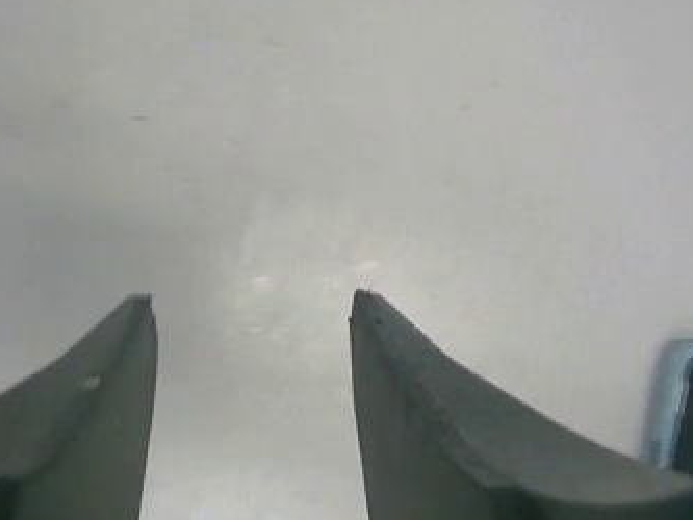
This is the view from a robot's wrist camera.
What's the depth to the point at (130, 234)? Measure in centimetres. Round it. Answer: 31 cm.
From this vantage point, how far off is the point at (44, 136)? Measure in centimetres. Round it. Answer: 30 cm.
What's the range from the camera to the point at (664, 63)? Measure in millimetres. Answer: 365 mm.
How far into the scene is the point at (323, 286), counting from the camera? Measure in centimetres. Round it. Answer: 33 cm.
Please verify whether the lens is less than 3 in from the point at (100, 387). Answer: Nope.
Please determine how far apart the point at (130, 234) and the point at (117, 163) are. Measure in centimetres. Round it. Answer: 3 cm.
